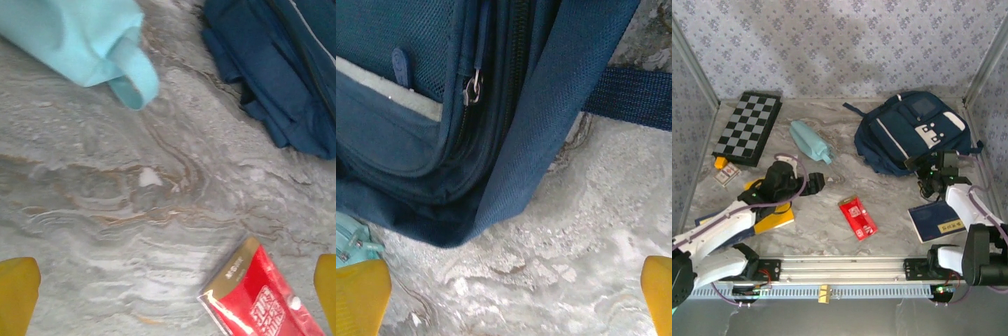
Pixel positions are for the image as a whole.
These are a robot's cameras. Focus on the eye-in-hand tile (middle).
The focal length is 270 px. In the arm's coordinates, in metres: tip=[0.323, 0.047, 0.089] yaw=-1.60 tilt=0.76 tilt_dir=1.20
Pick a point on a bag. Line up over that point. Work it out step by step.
Bag: at (394, 105)
Spot straight below the gripper: (606, 210)
Error right in the picture ~ -0.097 m
Error up in the picture ~ 0.058 m
Picture right, in the arm's axes = (cos(yaw), sin(yaw)) = (cos(-1.60), sin(-1.60)) = (-0.029, -1.000)
Picture up, in the arm's axes = (-sin(yaw), cos(yaw)) = (1.000, -0.029)
Move = error right * picture right + error up * picture up = -0.097 * (-0.029, -1.000) + 0.058 * (1.000, -0.029) = (0.061, 0.095) m
Goal = tip + move = (0.323, 0.047) + (0.061, 0.095) = (0.384, 0.142) m
Length of the move = sqrt(0.061**2 + 0.095**2) = 0.113 m
Already lined up (within 0.02 m)? 0.113 >= 0.02, so no
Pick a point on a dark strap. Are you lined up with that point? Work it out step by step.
Dark strap: at (666, 101)
Spot straight below the gripper: (606, 210)
Error right in the picture ~ 0.025 m
Error up in the picture ~ 0.057 m
Picture right, in the arm's axes = (cos(yaw), sin(yaw)) = (cos(-1.60), sin(-1.60)) = (-0.029, -1.000)
Picture up, in the arm's axes = (-sin(yaw), cos(yaw)) = (1.000, -0.029)
Move = error right * picture right + error up * picture up = 0.025 * (-0.029, -1.000) + 0.057 * (1.000, -0.029) = (0.056, -0.027) m
Goal = tip + move = (0.323, 0.047) + (0.056, -0.027) = (0.379, 0.020) m
Length of the move = sqrt(0.056**2 + (-0.027)**2) = 0.062 m
Lined up (within 0.02 m)? 0.062 >= 0.02, so no
